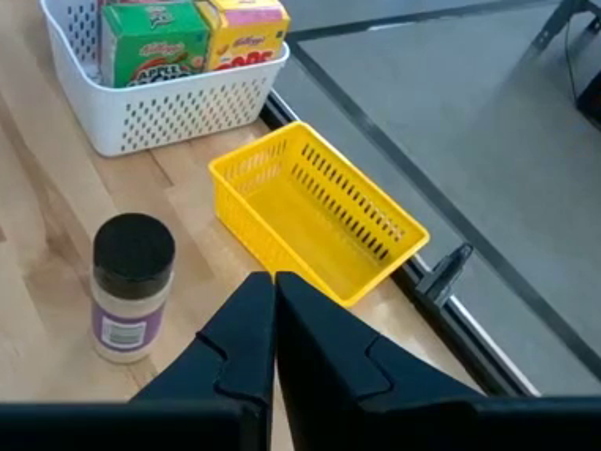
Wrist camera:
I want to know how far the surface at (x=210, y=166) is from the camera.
39.3 cm
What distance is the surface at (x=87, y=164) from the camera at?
42.7 cm
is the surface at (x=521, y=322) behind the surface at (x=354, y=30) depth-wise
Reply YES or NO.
NO
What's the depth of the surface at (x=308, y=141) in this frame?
45.3 cm
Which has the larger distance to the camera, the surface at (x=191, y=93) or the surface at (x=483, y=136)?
the surface at (x=483, y=136)
